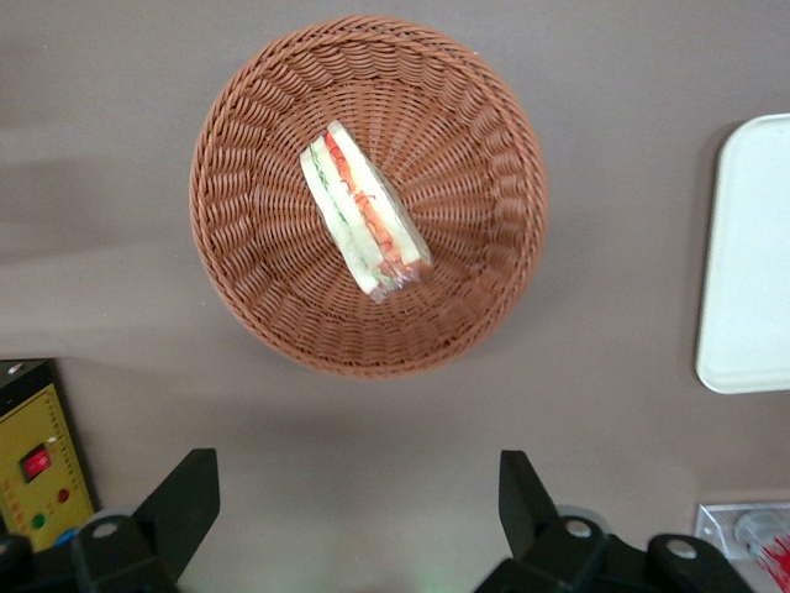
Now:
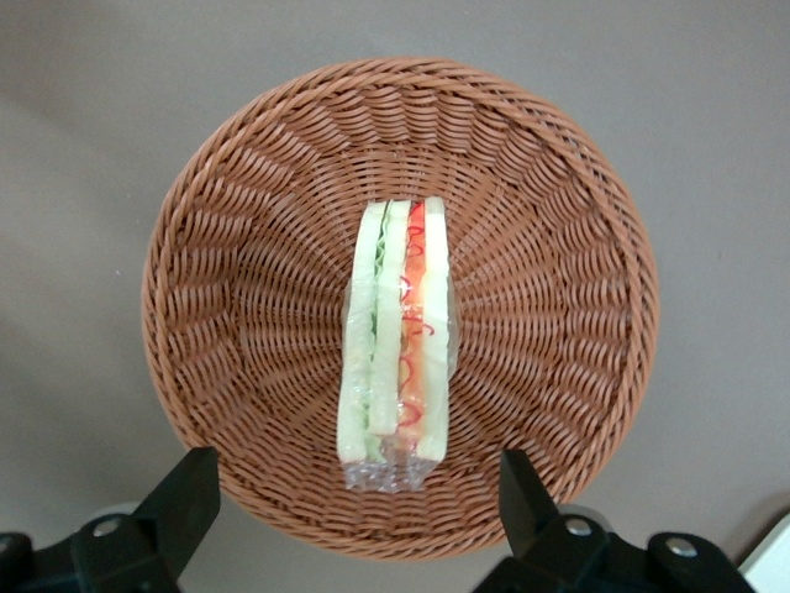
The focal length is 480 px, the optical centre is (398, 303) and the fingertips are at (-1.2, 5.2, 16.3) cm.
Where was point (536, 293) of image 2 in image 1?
[460, 158]
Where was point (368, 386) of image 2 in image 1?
[356, 247]
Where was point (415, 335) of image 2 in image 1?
[366, 205]
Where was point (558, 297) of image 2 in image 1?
[477, 156]
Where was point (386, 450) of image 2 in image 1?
[386, 271]
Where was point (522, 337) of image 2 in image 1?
[462, 193]
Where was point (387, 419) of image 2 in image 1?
[374, 255]
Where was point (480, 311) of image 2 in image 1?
[425, 184]
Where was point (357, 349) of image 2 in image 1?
[339, 233]
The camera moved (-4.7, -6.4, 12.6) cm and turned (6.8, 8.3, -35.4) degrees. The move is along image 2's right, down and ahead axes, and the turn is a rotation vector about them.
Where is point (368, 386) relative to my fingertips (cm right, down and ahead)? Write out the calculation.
Match in image 1: (356, 247)
Lens distortion: small
Without the rotation = (356, 247) rotated by (-6.8, -8.3, 35.4) degrees = (313, 265)
Shift in y = 265 - 386 = -121 px
Pixels from centre = 265 - 303 = -38 px
Depth = (focal length × move down - pixels from centre × move ahead) / shift = (480 × (-6.4) - (-38) × 12.6) / (-121) = (-3072 - (-478.8)) / (-121) = -2593.2 / (-121) = 21.4 cm
Right of the camera = (x - centre x) × depth / focal length = (368 - 398) × 21.4 / 480 = -1.3 cm
Down from the camera = (y - centre y) × depth / focal length = (386 - 303) × 21.4 / 480 = 3.7 cm
From the fingertips = (right, down, depth) - fingertips = (-1.3, 3.7, 21.4) - (-1.2, 5.2, 16.3) = (-0.1, -1.5, 5.1) cm
Between the fingers? no
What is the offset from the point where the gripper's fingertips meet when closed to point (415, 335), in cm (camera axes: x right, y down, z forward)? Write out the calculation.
Match in image 1: (366, 205)
Lens distortion: small
Without the rotation = (366, 205) rotated by (-6.8, -8.3, 35.4) degrees = (346, 238)
Shift in y = 238 - 335 = -97 px
Pixels from centre = 238 - 303 = -65 px
Depth = (focal length × move down - pixels from centre × move ahead) / shift = (480 × (-6.4) - (-65) × 12.6) / (-97) = (-3072 - (-819)) / (-97) = -2253 / (-97) = 23.2 cm
Right of the camera = (x - centre x) × depth / focal length = (415 - 398) × 23.2 / 480 = 0.8 cm
Down from the camera = (y - centre y) × depth / focal length = (335 - 303) × 23.2 / 480 = 1.5 cm
From the fingertips = (right, down, depth) - fingertips = (0.8, 1.5, 23.2) - (-1.2, 5.2, 16.3) = (2.0, -3.7, 6.9) cm
Between the fingers? no
